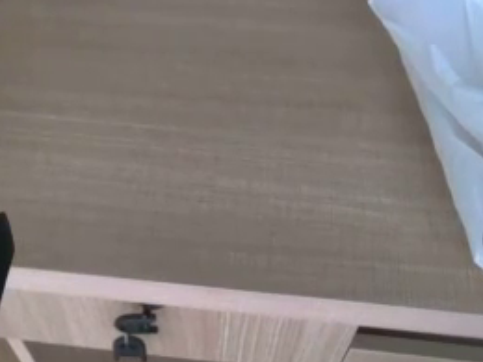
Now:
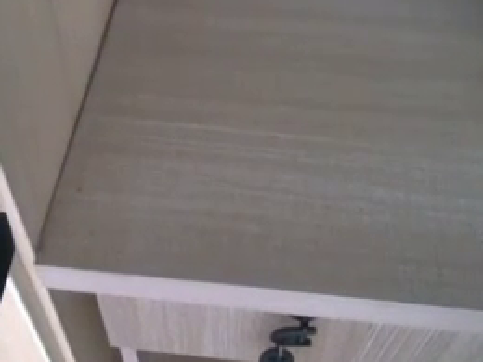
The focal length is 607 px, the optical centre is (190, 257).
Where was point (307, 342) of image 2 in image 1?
[153, 329]
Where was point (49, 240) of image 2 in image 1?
out of view
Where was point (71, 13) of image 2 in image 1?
out of view
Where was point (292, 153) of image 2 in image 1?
[145, 142]
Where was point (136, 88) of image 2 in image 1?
[2, 80]
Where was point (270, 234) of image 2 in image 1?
[108, 222]
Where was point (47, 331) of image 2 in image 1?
out of view
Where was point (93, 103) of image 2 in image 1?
out of view
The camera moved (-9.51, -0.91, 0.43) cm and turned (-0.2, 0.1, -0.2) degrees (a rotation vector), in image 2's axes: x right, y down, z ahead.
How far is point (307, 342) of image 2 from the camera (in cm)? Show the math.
Match in image 1: (153, 329)
Lens distortion: small
With the camera's turn undone = (153, 329) rotated by (0.2, -0.1, 0.2) degrees = (152, 327)
Shift in x = 152 - 307 = -155 px
Pixels from centre = 152 - 190 = -38 px
Depth = (focal length * move right - pixels from centre * move ahead) / shift = (607 * (-9.51) - (-38) * 0.43) / (-155) = (-5772.57 - (-16.34)) / (-155) = -5756.23 / (-155) = 37.1 cm
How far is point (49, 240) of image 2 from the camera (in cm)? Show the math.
Match in image 1: out of view, so can't triangulate
Depth by eye ~ 34.7 cm
